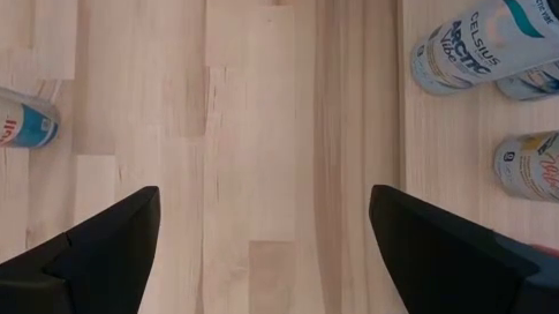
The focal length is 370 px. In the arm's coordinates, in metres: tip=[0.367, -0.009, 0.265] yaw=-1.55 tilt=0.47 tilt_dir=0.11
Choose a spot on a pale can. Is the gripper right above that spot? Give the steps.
Pale can: at (549, 163)
Spot straight below the gripper: (258, 183)
Gap right in the picture ≈ 0.208 m
Gap up in the picture ≈ 0.017 m
Picture right, in the arm's axes = (cos(yaw), sin(yaw)) = (cos(-1.55), sin(-1.55)) = (0.021, -1.000)
Picture up, in the arm's axes = (-sin(yaw), cos(yaw)) = (1.000, 0.021)
Move = gap right * picture right + gap up * picture up = 0.208 * (0.021, -1.000) + 0.017 * (1.000, 0.021) = (0.021, -0.208) m
Target = tip + move = (0.367, -0.009) + (0.021, -0.208) = (0.388, -0.217) m
Length of the move = sqrt(0.021^2 + (-0.208)^2) = 0.209 m
Lined up (within 0.02 m)? 0.209 >= 0.02, so no
